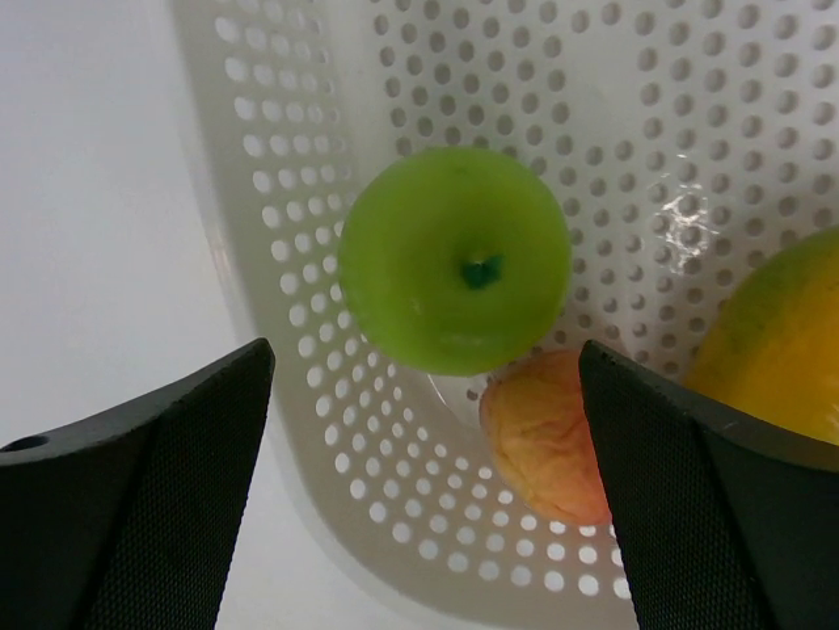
Say which is more distant from the camera: the basket or the green toy apple.
the basket

What's the minimum gripper opening that fits around the green toy apple? Roughly is fine. Spell it out.
seven centimetres

Checking: how far is the green toy apple @ column 452, row 260 from the basket @ column 629, row 118? Roughly is fine. Spell it out.
ten centimetres

